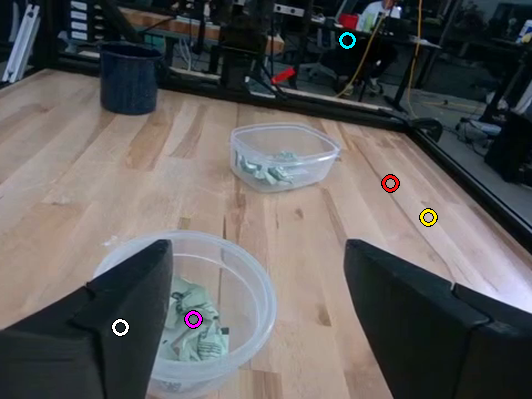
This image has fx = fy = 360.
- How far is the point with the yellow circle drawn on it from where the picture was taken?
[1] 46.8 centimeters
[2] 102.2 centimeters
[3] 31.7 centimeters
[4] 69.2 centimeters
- [1]
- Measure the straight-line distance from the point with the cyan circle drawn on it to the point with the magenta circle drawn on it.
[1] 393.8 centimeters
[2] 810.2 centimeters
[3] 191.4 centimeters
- [1]
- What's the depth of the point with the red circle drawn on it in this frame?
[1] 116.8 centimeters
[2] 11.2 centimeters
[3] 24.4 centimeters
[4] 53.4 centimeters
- [4]
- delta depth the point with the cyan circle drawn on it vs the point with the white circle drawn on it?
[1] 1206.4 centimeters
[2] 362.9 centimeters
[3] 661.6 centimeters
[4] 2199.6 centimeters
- [2]
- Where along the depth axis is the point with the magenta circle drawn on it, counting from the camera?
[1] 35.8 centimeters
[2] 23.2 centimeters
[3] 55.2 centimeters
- [2]
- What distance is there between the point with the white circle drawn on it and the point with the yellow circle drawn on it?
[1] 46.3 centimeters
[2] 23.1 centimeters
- [1]
